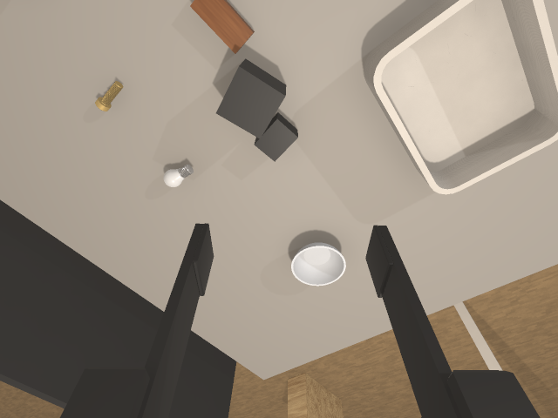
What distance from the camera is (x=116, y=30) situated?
1.080 feet

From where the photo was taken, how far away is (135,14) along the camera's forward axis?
0.32 m

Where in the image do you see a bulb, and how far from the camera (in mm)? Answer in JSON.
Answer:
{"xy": [177, 175], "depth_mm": 401}

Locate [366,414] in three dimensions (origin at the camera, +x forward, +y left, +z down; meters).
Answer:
(2.375, -0.677, 1.593)

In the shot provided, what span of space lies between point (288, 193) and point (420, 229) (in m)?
0.21

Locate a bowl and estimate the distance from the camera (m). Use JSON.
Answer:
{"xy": [318, 264], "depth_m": 0.500}

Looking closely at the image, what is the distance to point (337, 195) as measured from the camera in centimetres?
43.2

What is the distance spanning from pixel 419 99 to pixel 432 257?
257mm

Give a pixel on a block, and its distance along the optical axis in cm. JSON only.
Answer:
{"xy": [276, 137], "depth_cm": 36.0}

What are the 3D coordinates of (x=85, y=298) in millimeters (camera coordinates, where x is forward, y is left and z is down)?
(592, 373, 172)

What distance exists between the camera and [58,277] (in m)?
0.57

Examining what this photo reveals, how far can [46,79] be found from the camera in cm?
35.9

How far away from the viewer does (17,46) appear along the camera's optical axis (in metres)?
0.34

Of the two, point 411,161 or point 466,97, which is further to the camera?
point 411,161

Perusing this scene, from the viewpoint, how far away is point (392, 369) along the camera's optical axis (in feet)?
6.63

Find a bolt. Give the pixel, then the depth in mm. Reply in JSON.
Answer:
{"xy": [109, 97], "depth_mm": 356}

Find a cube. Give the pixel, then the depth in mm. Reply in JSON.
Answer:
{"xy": [252, 98], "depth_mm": 312}

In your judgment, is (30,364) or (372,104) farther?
(30,364)

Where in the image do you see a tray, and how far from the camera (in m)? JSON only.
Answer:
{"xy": [469, 88], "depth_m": 0.347}

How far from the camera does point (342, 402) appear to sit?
7.490ft

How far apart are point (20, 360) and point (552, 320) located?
231.1 cm

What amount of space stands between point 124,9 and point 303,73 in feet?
0.65

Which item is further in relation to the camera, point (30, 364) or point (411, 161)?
point (30, 364)
